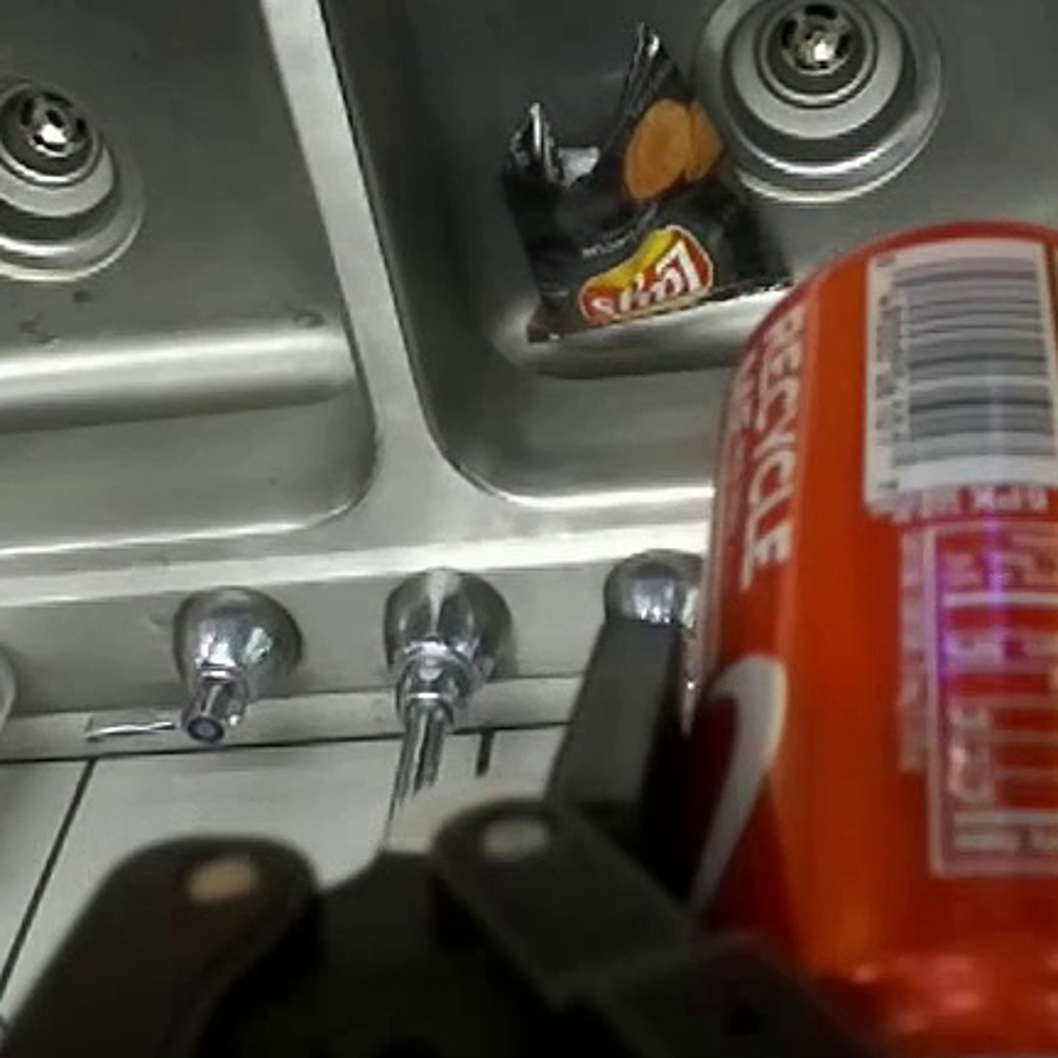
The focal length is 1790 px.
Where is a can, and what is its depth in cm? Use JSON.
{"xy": [1017, 829], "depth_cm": 12.4}
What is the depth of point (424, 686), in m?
0.809
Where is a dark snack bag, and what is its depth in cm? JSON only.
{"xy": [647, 248], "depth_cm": 80.1}
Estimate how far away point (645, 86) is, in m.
0.752
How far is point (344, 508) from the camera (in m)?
0.814
